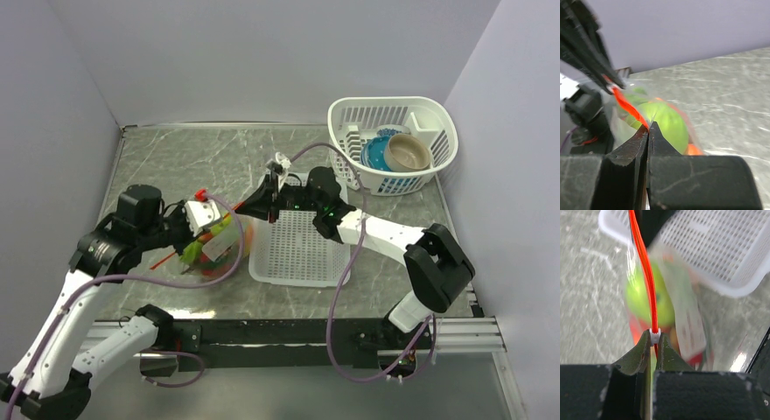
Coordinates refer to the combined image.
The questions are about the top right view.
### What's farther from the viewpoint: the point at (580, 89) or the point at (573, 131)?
point at (573, 131)

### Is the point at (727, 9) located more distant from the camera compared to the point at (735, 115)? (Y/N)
Y

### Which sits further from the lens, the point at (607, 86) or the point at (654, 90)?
point at (654, 90)

